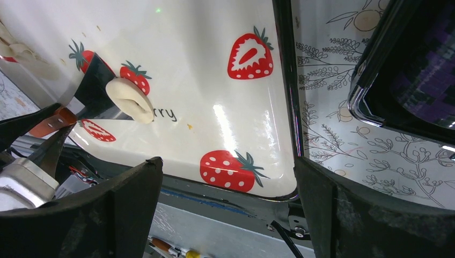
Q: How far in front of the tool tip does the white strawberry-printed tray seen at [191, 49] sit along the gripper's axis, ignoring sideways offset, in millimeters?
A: about 70 millimeters
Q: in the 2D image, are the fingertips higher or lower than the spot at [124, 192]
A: higher
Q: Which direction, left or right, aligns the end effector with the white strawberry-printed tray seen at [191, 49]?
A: left
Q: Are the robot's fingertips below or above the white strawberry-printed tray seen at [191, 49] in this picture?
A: below
